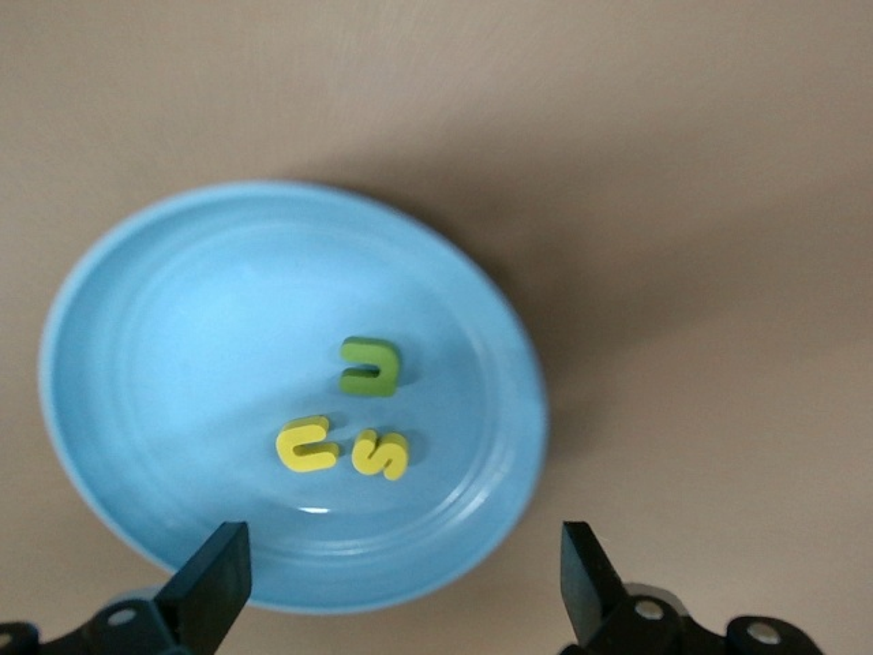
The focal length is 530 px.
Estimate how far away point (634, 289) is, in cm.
21.3
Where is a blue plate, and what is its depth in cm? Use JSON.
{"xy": [179, 355], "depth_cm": 21.8}
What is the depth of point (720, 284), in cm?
21.2
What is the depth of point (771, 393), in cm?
23.1
